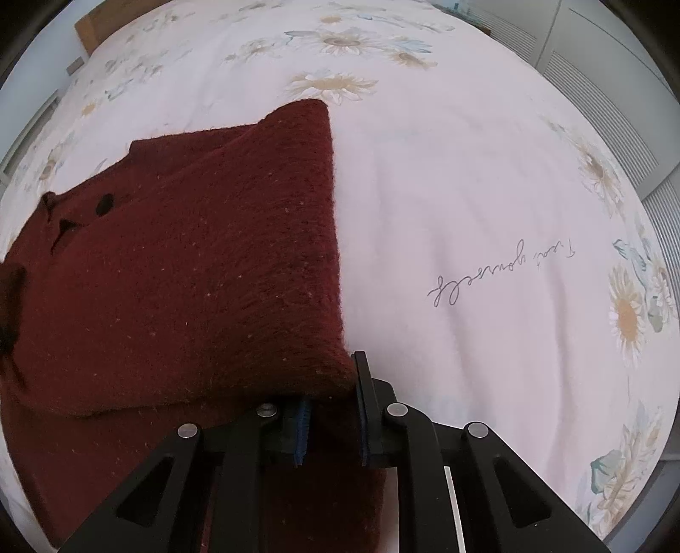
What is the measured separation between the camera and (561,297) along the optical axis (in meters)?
0.13

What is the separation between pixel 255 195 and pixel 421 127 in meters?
0.14

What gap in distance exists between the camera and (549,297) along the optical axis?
0.13 metres

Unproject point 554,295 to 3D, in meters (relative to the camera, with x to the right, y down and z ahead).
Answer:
(0.145, 0.003, 0.128)

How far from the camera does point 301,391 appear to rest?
8.9cm

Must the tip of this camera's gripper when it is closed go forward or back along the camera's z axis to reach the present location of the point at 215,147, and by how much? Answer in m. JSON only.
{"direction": "forward", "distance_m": 0.020}

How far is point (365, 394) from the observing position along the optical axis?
0.271 ft

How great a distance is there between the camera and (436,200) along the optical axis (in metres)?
0.15

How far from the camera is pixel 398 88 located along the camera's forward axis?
188 mm

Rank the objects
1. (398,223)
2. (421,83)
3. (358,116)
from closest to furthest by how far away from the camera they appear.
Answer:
(398,223)
(358,116)
(421,83)

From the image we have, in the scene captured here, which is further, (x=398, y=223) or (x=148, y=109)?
(x=148, y=109)

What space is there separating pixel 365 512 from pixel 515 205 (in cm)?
20.8

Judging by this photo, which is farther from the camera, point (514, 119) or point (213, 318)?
point (514, 119)

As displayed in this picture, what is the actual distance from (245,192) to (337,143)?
8.1cm

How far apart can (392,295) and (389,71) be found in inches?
9.64

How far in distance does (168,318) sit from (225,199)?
0.225ft

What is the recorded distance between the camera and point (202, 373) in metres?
0.10

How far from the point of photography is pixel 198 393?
0.336 feet

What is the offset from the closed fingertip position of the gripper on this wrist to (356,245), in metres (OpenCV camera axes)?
(0.010, -0.061, 0.011)

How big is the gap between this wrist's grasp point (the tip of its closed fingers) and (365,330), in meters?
0.02

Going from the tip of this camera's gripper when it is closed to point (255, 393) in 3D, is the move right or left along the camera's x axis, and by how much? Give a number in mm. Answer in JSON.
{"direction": "left", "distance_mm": 33}

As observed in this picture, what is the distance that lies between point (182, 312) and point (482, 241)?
17.1 cm

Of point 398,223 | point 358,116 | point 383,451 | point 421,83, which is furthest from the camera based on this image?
point 421,83

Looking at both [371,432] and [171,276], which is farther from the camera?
[171,276]

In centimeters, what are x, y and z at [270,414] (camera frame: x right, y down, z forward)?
(-2.0, 3.8, 7.4)

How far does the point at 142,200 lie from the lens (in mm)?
140

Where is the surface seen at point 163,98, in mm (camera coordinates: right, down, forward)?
(-220, -247, 213)
